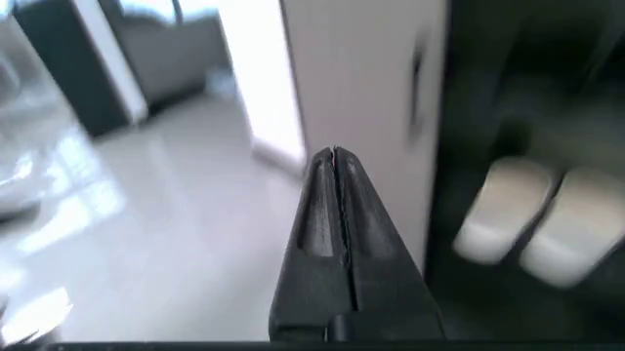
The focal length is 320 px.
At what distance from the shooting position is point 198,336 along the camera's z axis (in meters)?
0.715

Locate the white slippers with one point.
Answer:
(542,229)
